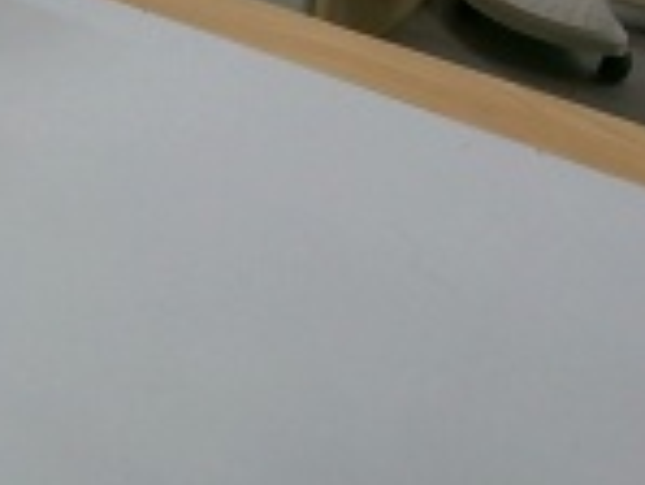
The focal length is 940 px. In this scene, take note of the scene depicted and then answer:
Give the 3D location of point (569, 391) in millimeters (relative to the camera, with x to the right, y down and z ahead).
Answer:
(71, 43, 287)

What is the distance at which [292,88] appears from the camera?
41.2 cm

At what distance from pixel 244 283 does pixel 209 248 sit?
2.0 centimetres

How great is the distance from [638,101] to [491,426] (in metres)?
1.716

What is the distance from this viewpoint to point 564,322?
0.312 meters

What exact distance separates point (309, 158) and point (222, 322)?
103 mm

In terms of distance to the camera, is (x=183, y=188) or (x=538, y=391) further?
(x=183, y=188)

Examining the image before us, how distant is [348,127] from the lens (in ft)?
1.283

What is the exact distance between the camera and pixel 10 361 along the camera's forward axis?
0.850 feet

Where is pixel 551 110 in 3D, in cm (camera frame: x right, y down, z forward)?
(11.0, -6.5, 47.2)

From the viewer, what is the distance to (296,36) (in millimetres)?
504

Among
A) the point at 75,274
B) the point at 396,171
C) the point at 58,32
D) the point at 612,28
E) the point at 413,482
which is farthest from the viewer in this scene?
the point at 612,28

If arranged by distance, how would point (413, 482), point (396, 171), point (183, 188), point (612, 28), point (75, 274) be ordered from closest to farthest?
point (413, 482) < point (75, 274) < point (183, 188) < point (396, 171) < point (612, 28)

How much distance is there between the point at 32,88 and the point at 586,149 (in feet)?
0.822

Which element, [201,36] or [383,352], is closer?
[383,352]

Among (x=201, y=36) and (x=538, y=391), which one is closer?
(x=538, y=391)

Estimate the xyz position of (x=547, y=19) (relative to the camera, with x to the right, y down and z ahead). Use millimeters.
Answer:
(426, -430, 1857)

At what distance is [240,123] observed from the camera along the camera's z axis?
38.1 cm

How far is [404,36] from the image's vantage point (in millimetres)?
1946

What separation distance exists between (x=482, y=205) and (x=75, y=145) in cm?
15.5

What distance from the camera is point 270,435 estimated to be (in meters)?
0.254

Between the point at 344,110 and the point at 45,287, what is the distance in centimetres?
16.5

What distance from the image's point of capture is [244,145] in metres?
0.370
